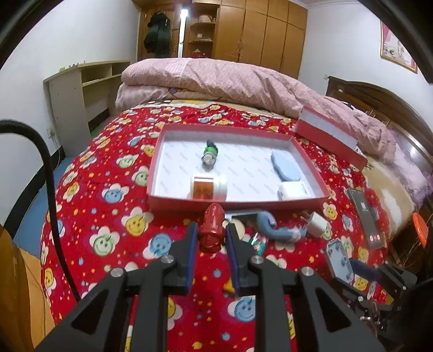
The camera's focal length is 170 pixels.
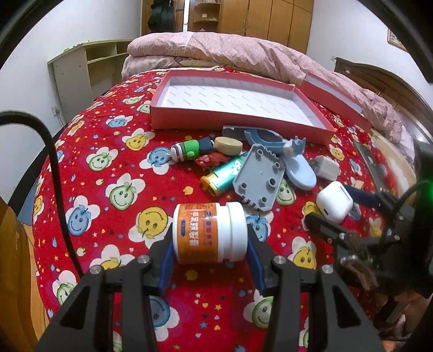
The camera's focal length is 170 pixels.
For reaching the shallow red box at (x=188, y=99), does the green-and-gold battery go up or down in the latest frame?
up
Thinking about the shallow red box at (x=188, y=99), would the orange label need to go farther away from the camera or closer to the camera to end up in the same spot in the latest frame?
farther
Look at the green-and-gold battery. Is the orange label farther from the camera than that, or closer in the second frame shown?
closer
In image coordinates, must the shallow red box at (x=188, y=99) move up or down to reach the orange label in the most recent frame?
down
